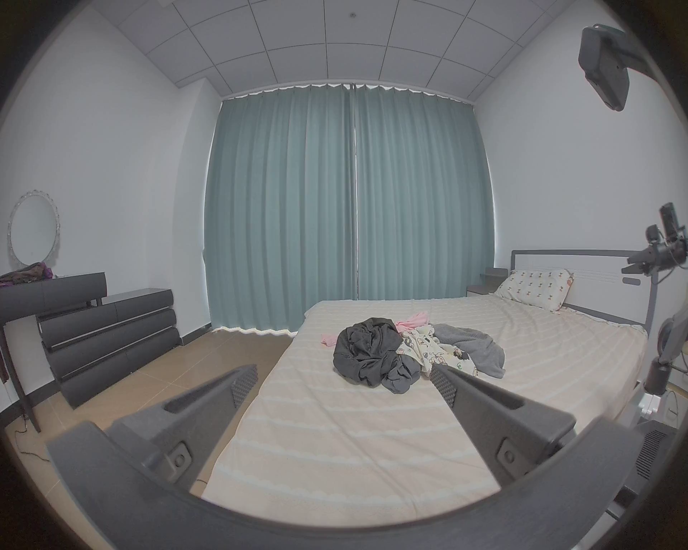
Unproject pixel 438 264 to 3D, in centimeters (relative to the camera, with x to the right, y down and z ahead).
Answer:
(99.9, -10.6, 181.3)

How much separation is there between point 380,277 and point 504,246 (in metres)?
1.471

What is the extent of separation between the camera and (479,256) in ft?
5.968

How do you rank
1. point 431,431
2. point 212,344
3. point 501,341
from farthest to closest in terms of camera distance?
point 212,344, point 501,341, point 431,431

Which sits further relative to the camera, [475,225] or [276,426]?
[475,225]

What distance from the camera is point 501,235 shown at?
1667 mm

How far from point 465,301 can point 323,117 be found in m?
2.302

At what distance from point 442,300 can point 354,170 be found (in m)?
1.473

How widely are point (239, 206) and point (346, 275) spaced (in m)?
1.339

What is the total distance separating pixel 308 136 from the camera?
1.662 m

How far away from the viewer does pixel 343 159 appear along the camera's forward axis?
66.50 inches

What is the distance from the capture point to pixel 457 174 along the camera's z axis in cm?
171.5

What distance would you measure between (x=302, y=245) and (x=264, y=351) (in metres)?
1.052

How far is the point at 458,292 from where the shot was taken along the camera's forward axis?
6.032 ft

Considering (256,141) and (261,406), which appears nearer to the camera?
(261,406)

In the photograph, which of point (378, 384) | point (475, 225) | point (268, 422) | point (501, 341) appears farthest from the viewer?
point (475, 225)

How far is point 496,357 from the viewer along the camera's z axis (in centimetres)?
44.0

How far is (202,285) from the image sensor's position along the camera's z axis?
1.745m

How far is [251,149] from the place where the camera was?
166.6cm

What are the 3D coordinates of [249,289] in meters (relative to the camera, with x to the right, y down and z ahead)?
(-0.977, 0.158, 1.832)

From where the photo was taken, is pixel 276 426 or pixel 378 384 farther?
pixel 378 384

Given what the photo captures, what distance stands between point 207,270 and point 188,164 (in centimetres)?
115.0

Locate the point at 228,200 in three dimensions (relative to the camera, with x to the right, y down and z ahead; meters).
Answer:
(-1.221, -0.793, 1.722)
